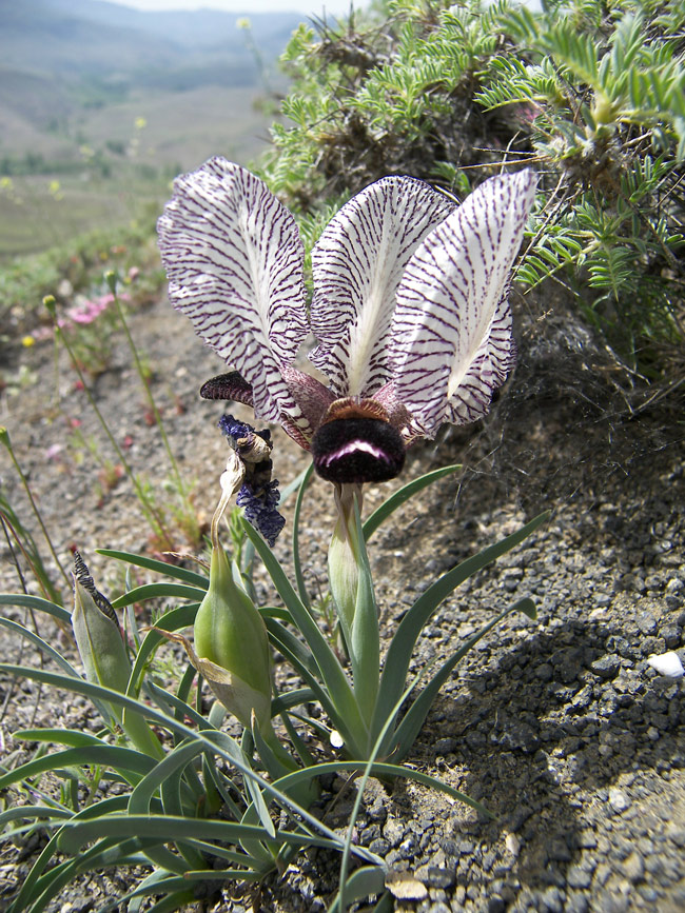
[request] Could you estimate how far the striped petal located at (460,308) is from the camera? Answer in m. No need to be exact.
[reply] Estimated at 0.16 metres.
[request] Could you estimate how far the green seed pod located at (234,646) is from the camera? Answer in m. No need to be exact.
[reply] Estimated at 0.17 metres.
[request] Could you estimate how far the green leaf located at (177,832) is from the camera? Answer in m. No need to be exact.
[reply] Estimated at 0.16 metres.
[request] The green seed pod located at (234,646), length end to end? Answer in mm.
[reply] About 41 millimetres, I think.
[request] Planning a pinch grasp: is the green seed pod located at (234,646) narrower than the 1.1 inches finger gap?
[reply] Yes
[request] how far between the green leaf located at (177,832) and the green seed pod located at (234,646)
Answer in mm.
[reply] They're about 39 millimetres apart.
